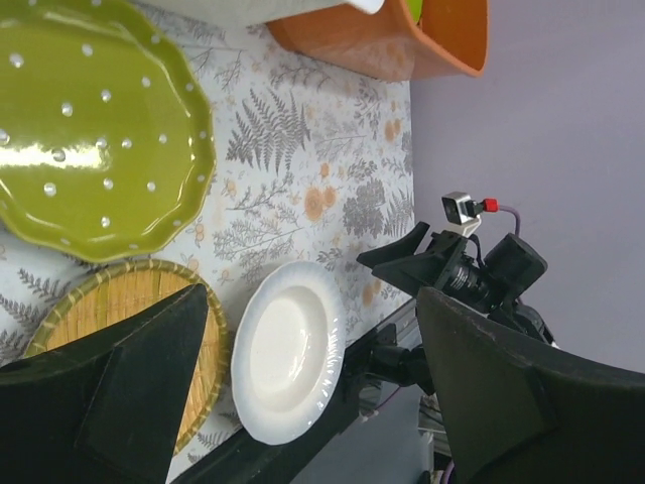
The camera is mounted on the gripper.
<question>What's the depth of the green plate near (96, 131) in this frame? A rough figure will do. Reply in plain English.</question>
<answer>The depth of the green plate near (96, 131) is 294 millimeters.</answer>
<question>Guess how far point (290, 341) is from the lens. A rough figure will do. Reply in plain English.</question>
<answer>From where the picture was taken, point (290, 341) is about 498 millimeters away.</answer>
<question>What margin of depth does point (496, 42) have over point (222, 138)? A rough figure will do. Reply in plain English.</question>
<answer>Relative to point (222, 138), point (496, 42) is further back by 339 millimeters.</answer>
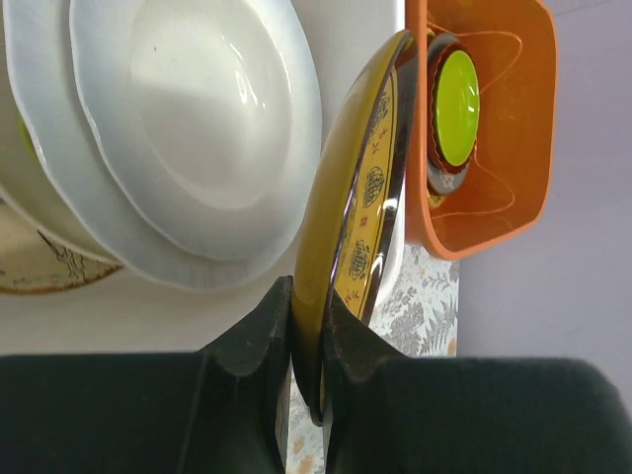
<question>What's the depth of point (611, 137) in this frame? A rough figure will do. Reply in plain English.</question>
<answer>The depth of point (611, 137) is 614 millimeters.</answer>
<question>Guess how far point (240, 413) is from the lens. A rough figure will do. Reply in plain English.</question>
<answer>From where the picture was taken, point (240, 413) is about 50 millimeters away.</answer>
<question>What margin of depth does point (579, 159) have over the beige bird-and-branch plate near (30, 268)? A rough figure will do. Reply in plain English.</question>
<answer>Relative to the beige bird-and-branch plate near (30, 268), point (579, 159) is further back by 432 millimeters.</answer>
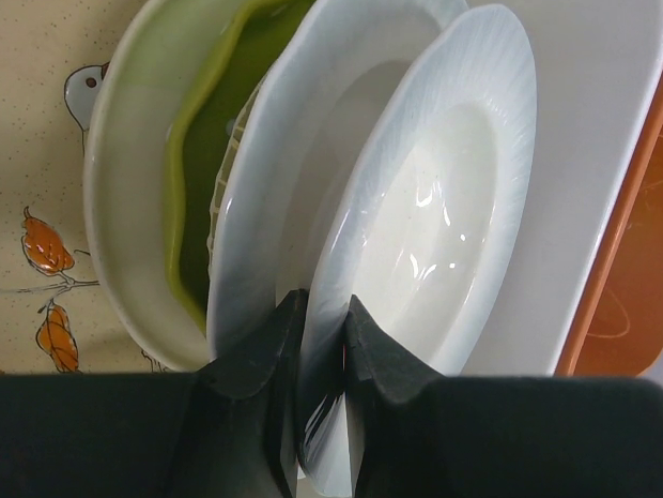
<question>What's the depth of the white plate near (443, 183) in this frame? A rough figure will do. Reply in plain English.</question>
<answer>The depth of the white plate near (443, 183) is 177 millimeters.</answer>
<question>Guess how far point (502, 211) is from the lens. A rough figure will do. Reply in plain English.</question>
<answer>From where the picture was taken, point (502, 211) is about 210 millimeters away.</answer>
<question>What margin of depth does point (514, 328) have over point (107, 9)? A rough figure will do. Reply in plain English.</question>
<answer>Relative to point (107, 9), point (514, 328) is further back by 104 millimeters.</answer>
